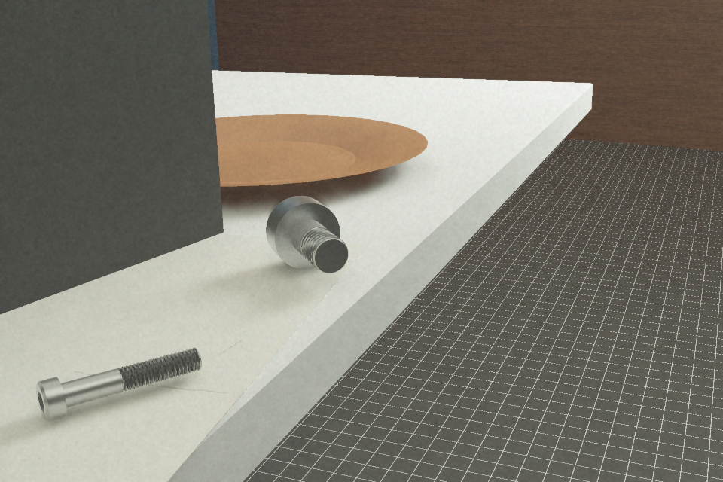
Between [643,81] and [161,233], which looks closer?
[161,233]

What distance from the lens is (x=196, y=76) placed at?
412 mm

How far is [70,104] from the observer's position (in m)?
0.358

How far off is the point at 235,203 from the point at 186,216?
0.078 m

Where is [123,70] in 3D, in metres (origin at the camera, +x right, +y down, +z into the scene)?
(-0.103, -0.073, 0.377)

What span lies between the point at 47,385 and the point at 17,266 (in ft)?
0.340

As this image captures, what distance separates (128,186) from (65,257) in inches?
1.70

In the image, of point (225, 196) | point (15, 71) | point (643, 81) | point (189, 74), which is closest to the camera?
point (15, 71)

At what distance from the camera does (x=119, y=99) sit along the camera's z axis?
378 mm

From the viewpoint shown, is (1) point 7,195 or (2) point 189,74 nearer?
(1) point 7,195

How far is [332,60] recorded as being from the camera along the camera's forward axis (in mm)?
4111

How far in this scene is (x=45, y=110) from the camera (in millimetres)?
349

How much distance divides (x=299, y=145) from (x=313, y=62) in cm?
362.6

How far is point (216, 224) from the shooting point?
1.442 ft

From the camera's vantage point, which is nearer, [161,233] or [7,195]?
[7,195]

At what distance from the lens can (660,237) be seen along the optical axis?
2394 millimetres

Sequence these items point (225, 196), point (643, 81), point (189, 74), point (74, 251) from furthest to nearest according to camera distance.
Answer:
point (643, 81)
point (225, 196)
point (189, 74)
point (74, 251)

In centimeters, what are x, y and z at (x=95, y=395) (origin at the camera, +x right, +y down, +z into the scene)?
(-8.2, 4.8, 27.0)

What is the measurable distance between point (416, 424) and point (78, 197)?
116.8cm

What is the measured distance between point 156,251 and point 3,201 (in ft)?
0.276

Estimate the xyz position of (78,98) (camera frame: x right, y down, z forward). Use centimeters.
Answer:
(-11.6, -5.9, 36.0)

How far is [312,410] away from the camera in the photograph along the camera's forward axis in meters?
1.523

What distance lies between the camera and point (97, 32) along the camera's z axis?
363 mm
